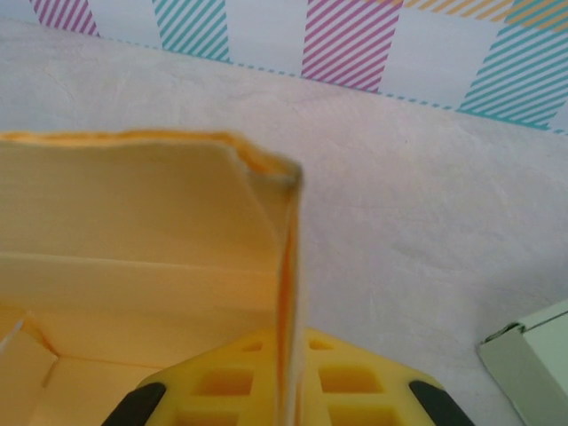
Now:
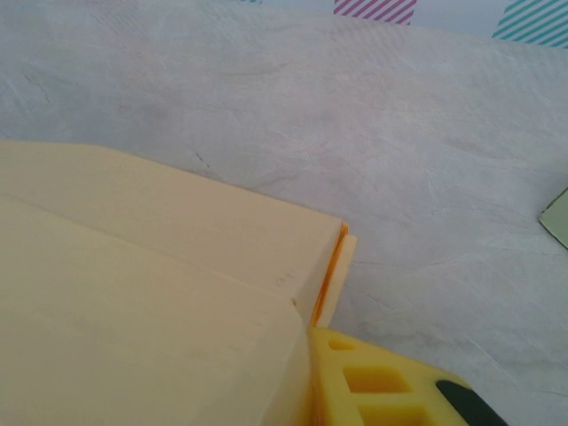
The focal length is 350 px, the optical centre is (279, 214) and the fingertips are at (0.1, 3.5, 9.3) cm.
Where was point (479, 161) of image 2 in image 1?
[426, 273]
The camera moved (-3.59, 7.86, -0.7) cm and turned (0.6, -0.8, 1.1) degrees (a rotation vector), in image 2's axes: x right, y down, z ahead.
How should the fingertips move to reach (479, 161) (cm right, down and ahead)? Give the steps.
Same point in image 1: (426, 273)
Lens distortion: small
With the camera's turn undone = (426, 273) rotated by (-0.6, 0.8, -1.1) degrees = (433, 274)
Parallax in y = 274 - 161 = 113 px
Pixels from centre = 274 - 214 = 60 px
Depth = (focal length · move down - pixels from centre · move ahead) / parallax = (350 · 7.86 - 60 · (-0.7)) / 113 = (2751 - (-42)) / 113 = 2793 / 113 = 24.7 cm
Right of the camera ≈ 14.3 cm
Down from the camera ≈ -3.7 cm
From the fingertips = (right, down, depth) - fingertips = (14.3, -3.7, 24.7) - (0.1, 3.5, 9.3) = (14.2, -7.2, 15.4) cm
Is that point where the fingertips would close? no
